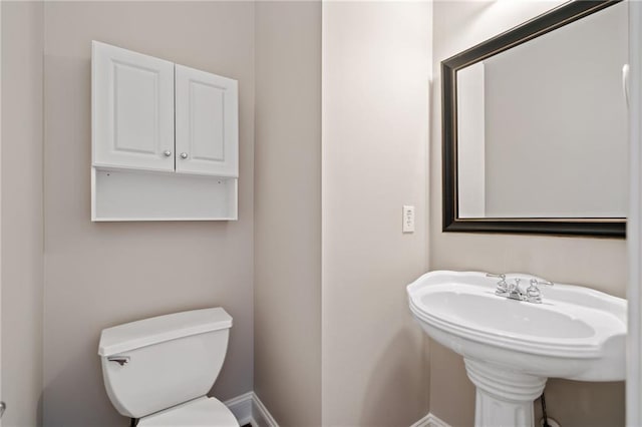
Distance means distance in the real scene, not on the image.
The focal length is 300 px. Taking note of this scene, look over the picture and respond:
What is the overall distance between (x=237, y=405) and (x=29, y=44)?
181cm

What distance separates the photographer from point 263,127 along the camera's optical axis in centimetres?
158

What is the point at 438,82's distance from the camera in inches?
56.6

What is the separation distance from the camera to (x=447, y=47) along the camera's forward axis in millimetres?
1405

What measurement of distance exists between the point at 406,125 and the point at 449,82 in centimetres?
29

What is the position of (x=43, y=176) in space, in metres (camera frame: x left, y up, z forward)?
(1.09, 0.14, 1.17)

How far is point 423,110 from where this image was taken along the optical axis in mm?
1440

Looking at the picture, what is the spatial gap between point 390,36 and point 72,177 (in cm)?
148

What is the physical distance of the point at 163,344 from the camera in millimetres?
1192

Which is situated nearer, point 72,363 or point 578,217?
point 578,217

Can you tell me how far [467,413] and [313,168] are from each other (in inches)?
50.4

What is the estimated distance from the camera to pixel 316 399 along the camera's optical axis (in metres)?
1.14

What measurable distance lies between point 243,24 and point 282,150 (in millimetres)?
843

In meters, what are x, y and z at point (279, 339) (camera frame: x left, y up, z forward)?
(0.20, -0.61, 1.42)

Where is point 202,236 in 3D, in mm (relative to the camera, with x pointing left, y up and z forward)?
(615, -117, 1532)

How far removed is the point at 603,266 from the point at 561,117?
0.53 meters

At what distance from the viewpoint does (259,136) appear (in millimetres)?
1620

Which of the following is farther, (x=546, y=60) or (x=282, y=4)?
(x=282, y=4)

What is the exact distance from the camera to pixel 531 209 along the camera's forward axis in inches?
45.3

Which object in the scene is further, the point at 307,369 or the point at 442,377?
the point at 442,377

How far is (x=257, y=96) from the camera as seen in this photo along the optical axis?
1647mm
